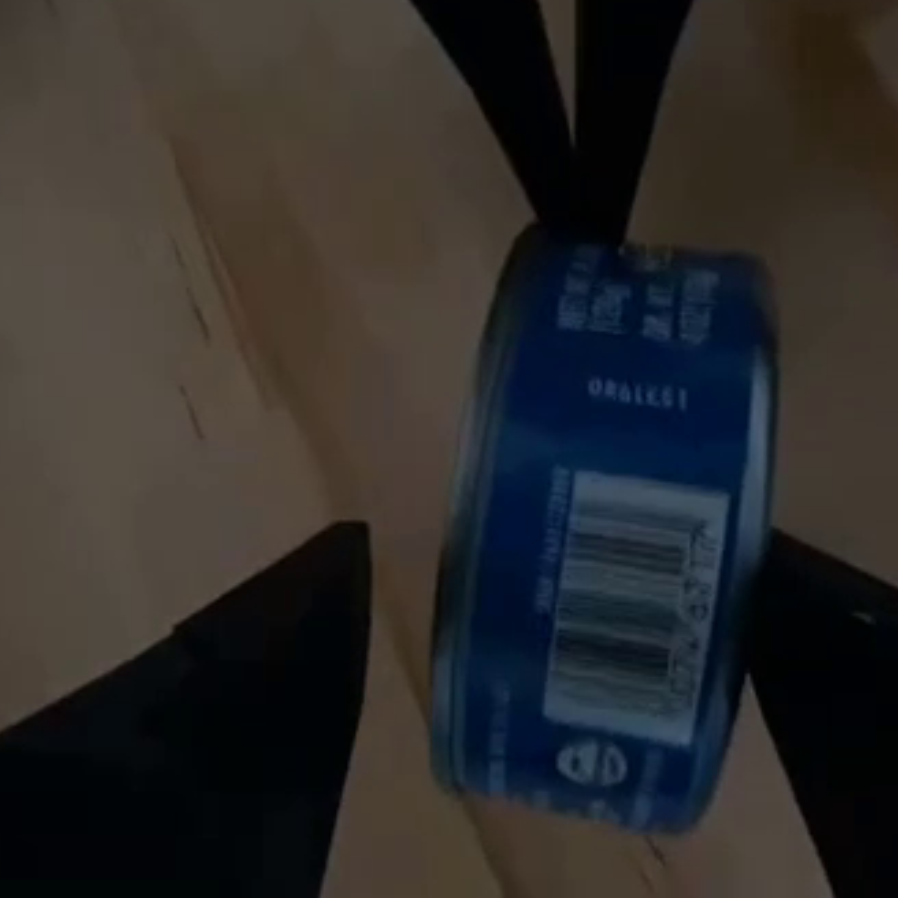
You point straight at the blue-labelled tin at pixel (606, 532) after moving 0.1 inches to the right and 0.4 inches up.
